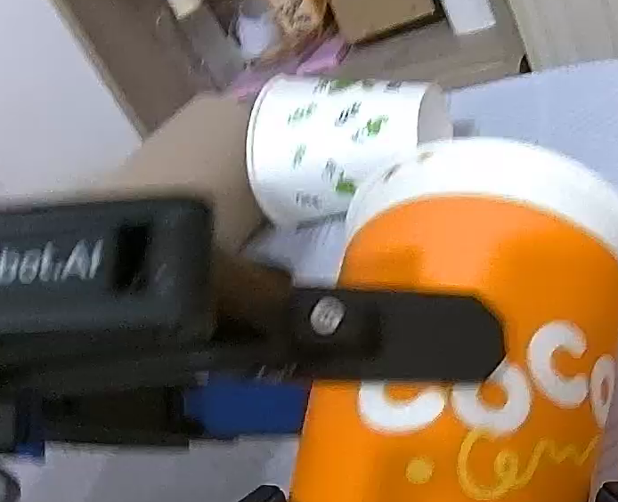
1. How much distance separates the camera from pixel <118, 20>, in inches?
32.2 in
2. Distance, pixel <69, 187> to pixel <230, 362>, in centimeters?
151.8 cm
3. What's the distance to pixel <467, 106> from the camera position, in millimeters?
363 mm
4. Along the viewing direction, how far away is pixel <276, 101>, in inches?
12.1 in
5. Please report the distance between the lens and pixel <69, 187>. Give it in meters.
1.501 m
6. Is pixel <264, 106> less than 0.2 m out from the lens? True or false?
false
